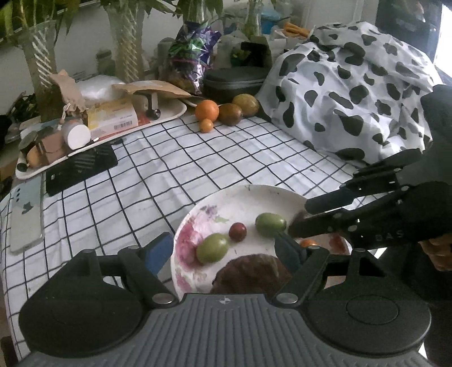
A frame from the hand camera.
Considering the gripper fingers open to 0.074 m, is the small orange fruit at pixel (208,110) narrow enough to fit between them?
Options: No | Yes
Yes
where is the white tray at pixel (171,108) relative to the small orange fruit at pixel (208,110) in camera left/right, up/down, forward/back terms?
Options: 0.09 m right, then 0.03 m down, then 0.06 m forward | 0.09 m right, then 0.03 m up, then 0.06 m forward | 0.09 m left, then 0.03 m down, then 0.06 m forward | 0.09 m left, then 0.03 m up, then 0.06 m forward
0.09 m left, then 0.03 m up, then 0.06 m forward
